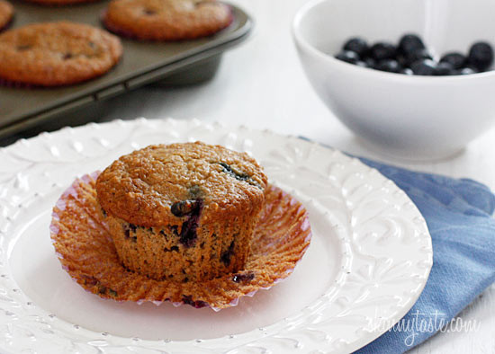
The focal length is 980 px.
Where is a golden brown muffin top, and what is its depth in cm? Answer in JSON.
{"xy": [181, 183], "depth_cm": 42.7}
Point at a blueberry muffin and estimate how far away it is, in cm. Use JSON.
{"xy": [183, 210], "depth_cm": 41.5}
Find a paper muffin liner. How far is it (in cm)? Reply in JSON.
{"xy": [128, 285], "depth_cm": 42.5}
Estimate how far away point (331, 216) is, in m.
0.47
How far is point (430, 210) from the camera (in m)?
0.50
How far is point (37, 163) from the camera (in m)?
0.49
